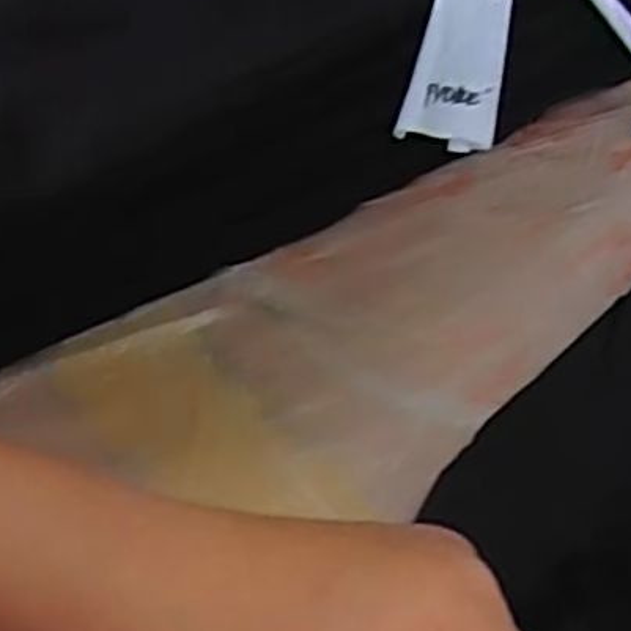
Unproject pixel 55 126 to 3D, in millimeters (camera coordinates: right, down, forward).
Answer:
(-108, -79, 401)

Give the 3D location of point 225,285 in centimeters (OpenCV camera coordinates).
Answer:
(-4.2, -1.4, 45.7)

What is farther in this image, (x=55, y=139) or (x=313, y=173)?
(x=313, y=173)

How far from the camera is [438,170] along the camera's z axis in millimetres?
515

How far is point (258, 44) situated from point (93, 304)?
138 millimetres

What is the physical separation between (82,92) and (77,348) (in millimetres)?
113

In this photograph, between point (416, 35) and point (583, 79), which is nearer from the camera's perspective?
point (416, 35)

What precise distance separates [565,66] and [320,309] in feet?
0.63

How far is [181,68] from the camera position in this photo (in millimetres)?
427

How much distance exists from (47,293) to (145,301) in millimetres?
51

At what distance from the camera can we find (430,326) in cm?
43.7

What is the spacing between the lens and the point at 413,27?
1.529ft

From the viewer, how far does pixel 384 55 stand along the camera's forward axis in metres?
0.46

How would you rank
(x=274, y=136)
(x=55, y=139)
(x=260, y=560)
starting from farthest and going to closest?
(x=274, y=136), (x=55, y=139), (x=260, y=560)

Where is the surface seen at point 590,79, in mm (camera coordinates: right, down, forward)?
(150, -129, 530)

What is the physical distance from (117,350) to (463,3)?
0.789 feet

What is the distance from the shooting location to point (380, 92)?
18.36 inches

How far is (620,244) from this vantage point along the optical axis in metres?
0.47

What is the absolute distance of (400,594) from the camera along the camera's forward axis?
19.8 cm

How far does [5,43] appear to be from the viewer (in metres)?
0.45

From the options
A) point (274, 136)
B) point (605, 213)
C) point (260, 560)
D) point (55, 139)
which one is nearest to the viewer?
point (260, 560)

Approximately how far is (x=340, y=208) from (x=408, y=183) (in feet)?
0.14

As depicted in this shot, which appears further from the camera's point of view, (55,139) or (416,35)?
(416,35)
